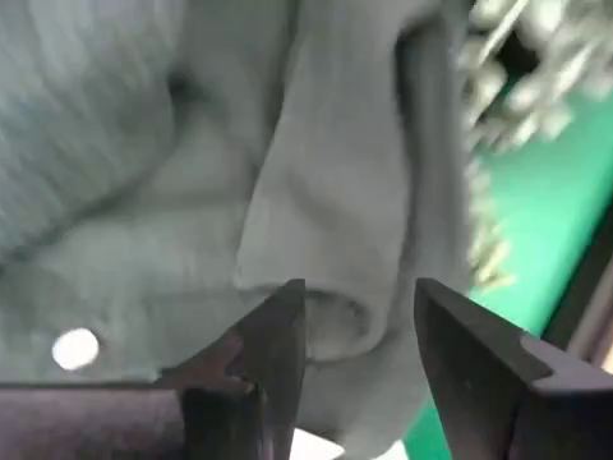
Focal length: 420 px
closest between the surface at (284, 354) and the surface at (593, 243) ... surface at (284, 354)
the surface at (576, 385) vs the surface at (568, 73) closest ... surface at (576, 385)
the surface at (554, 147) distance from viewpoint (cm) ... 17.2
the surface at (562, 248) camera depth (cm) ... 17.6
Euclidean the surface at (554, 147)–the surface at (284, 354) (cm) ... 15.9
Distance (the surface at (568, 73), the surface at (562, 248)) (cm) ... 8.5
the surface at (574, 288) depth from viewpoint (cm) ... 17.7
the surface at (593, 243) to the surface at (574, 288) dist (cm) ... 2.2
